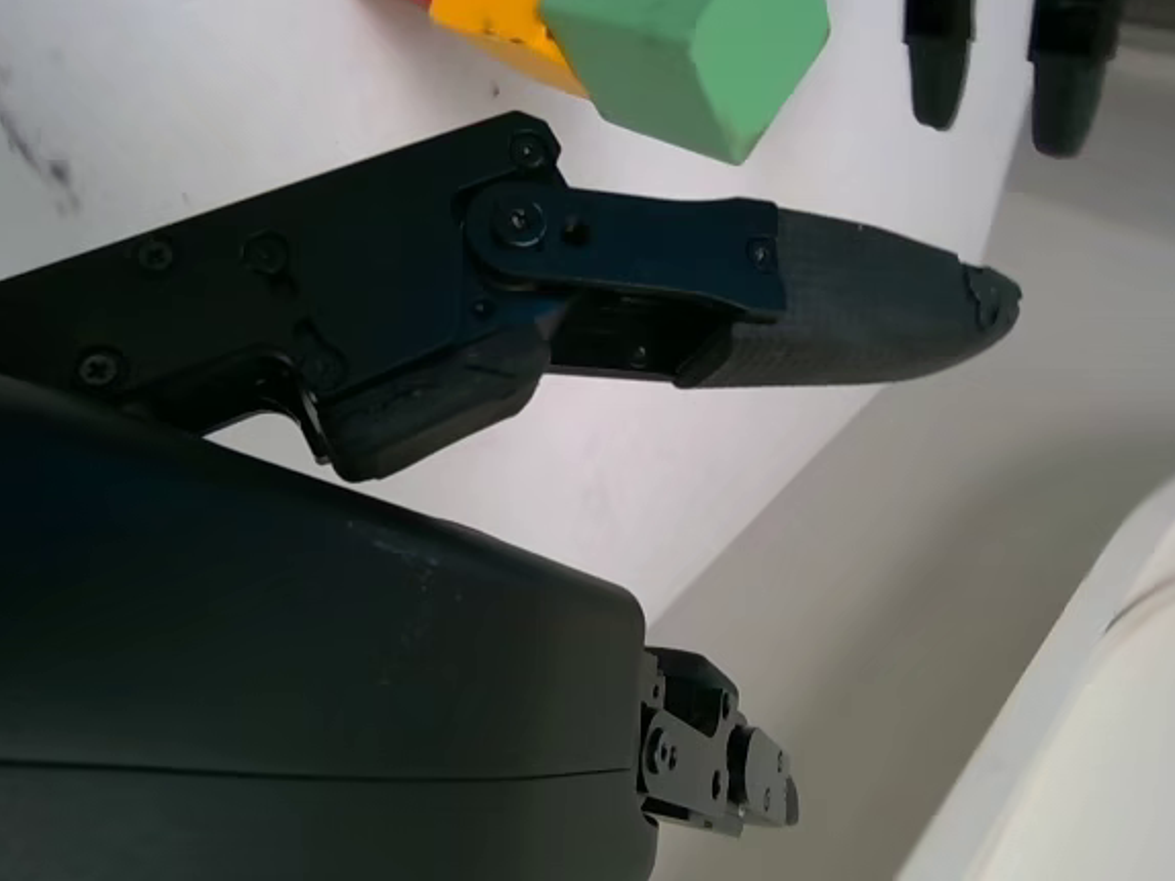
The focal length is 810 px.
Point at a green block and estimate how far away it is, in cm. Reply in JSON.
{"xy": [684, 11], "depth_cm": 17.6}
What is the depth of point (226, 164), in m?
0.26
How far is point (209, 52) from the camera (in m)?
0.24
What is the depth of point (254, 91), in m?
0.26
